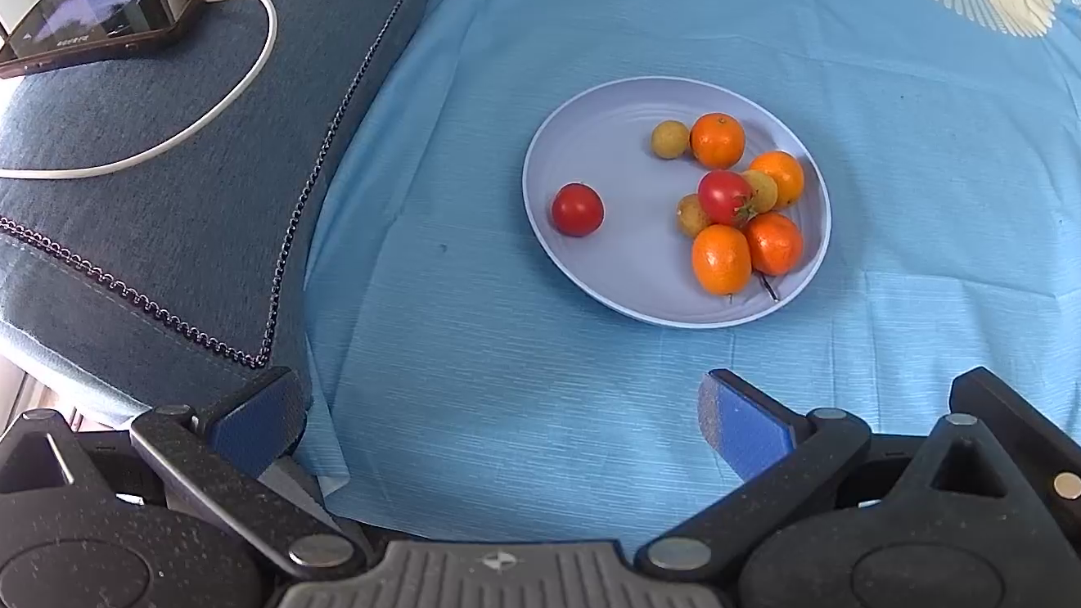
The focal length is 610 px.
The estimated width of the red tomato seen at (578, 209) is 3.0 centimetres.
Straight-line distance, the pale blue plate seen at (632, 265) to the blue sofa armrest seen at (150, 284): 25.5 centimetres.
Judging by eye, the pale blue plate is 34.8 centimetres from the camera.
